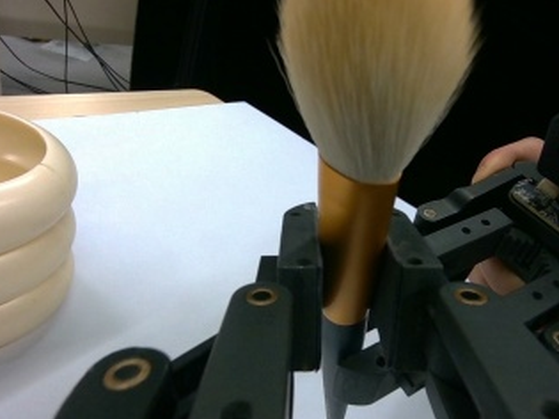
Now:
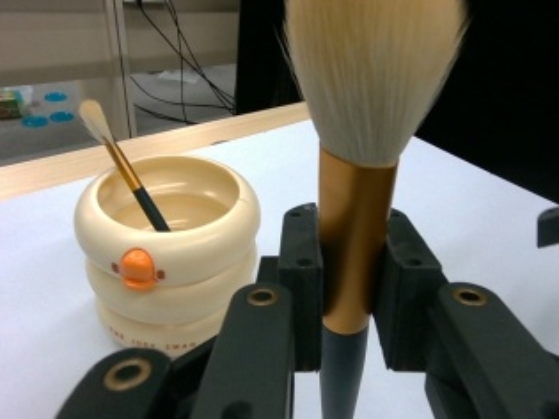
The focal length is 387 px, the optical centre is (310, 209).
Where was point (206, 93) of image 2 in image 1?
[98, 73]
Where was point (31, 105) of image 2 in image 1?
out of view
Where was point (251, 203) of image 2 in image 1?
[59, 169]
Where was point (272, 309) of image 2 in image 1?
on the gripper
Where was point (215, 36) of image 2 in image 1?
[111, 11]
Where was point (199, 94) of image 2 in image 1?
[90, 74]
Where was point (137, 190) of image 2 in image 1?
out of view
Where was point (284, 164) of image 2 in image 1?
[151, 147]
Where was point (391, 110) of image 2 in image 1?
moved
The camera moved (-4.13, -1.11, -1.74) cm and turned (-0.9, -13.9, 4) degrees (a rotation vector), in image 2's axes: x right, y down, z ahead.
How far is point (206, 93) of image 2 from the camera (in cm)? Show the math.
Same point in image 1: (98, 73)
Lens distortion: small
Corrected for the turn = (98, 73) rotated by (0.9, 13.9, -4) degrees = (199, 90)
Parallax in x = 199 - 206 = -7 px, too small to triangulate
Depth: about 221.6 cm
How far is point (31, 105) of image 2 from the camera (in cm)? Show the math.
Same point in image 1: out of view, so can't triangulate
Depth: about 182.8 cm
